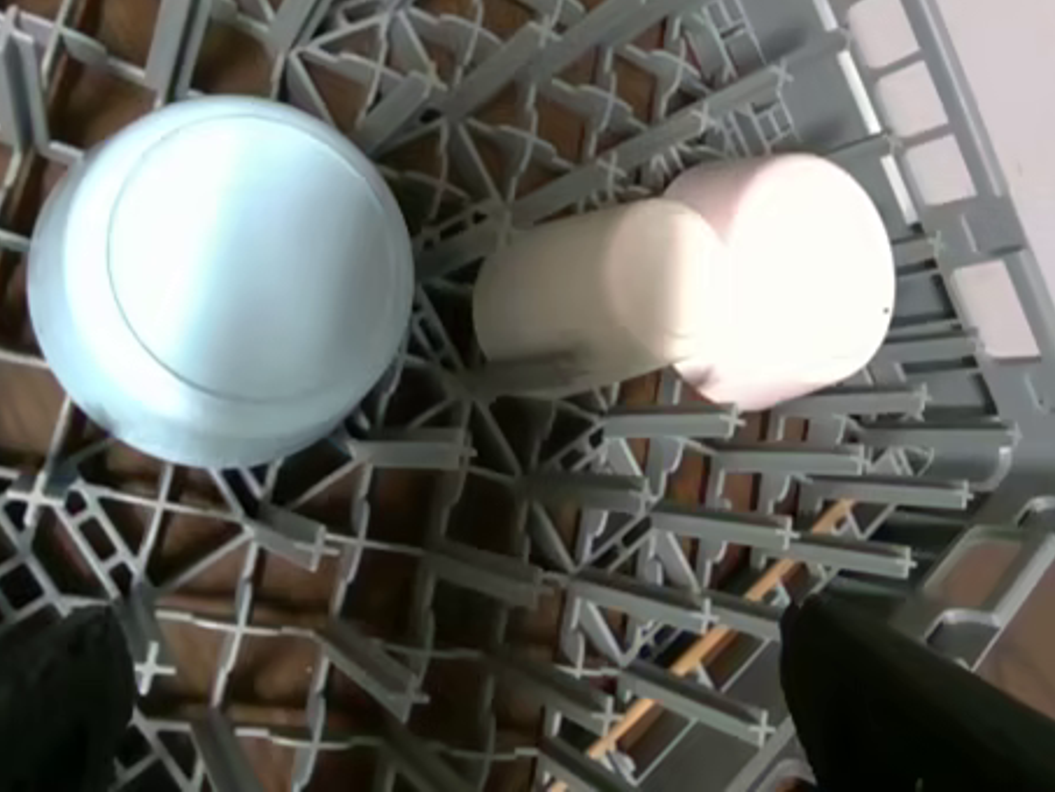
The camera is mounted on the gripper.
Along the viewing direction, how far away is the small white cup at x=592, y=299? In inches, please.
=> It's 10.5 in away.
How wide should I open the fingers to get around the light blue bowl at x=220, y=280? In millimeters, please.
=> It's about 111 mm across.
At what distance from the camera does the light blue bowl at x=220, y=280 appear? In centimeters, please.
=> I'd say 20.4 cm.
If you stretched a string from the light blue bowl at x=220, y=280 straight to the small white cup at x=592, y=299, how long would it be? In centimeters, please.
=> Roughly 12.8 cm in a straight line.
